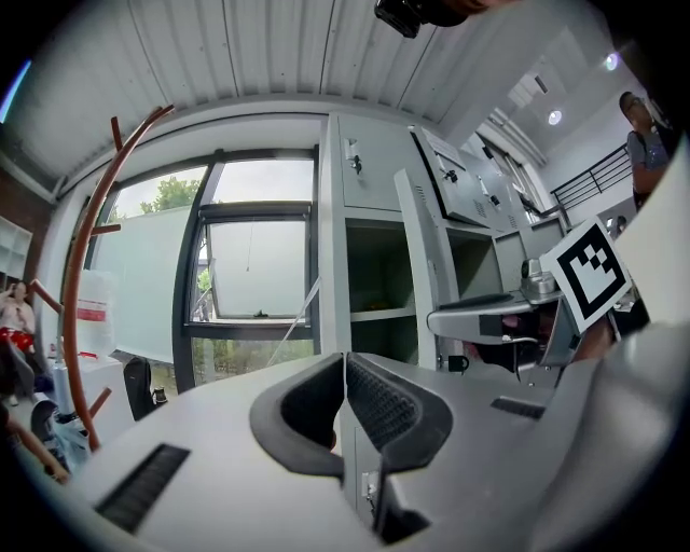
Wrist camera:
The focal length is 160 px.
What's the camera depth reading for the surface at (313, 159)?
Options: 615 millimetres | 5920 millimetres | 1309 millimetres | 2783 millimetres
1309 millimetres
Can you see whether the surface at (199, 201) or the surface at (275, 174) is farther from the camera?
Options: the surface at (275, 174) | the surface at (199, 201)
the surface at (275, 174)
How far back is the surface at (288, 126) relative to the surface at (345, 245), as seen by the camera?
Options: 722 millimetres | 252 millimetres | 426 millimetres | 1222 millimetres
722 millimetres
